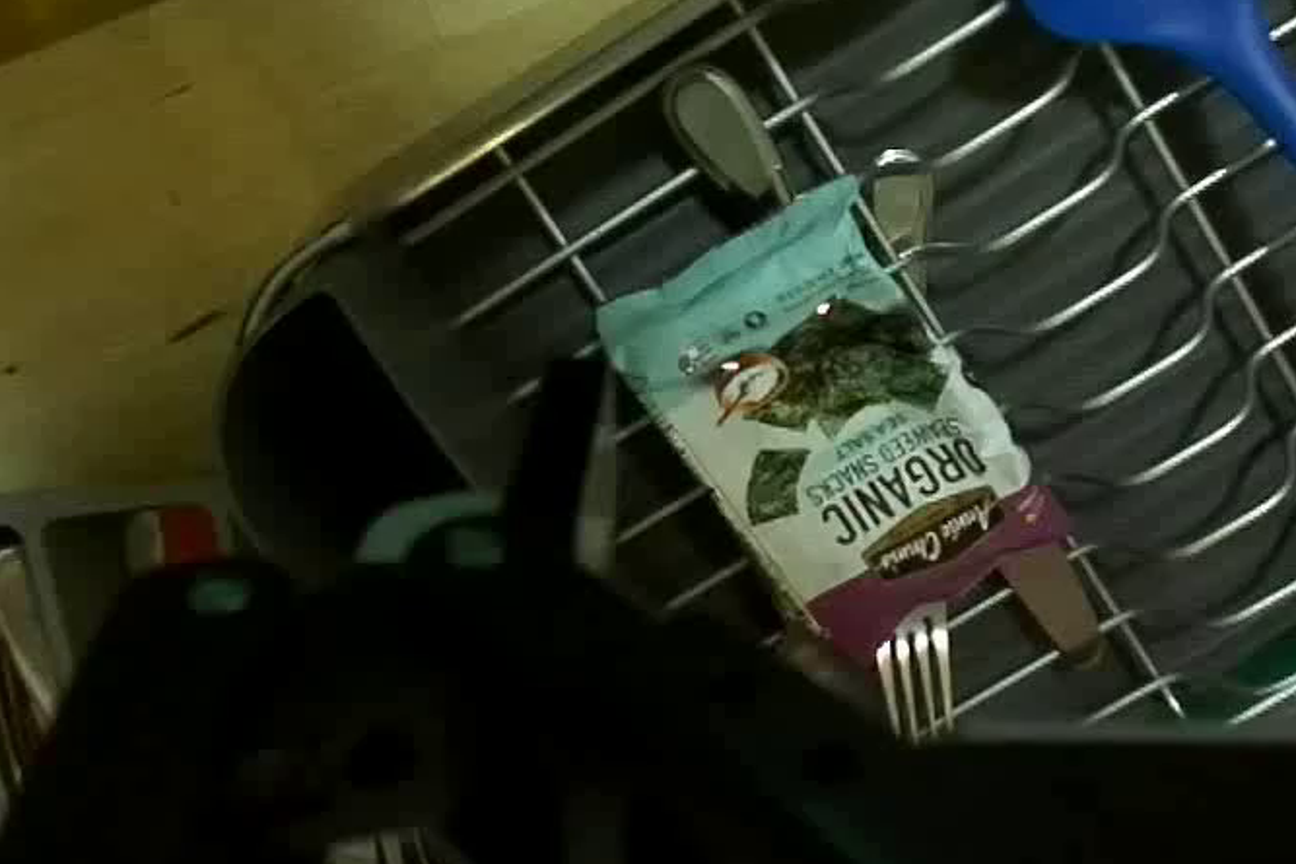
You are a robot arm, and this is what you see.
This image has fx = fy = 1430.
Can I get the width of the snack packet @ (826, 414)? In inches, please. 3.2 inches
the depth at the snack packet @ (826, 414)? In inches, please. 16.4 inches
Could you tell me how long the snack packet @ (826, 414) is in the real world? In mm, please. 130 millimeters
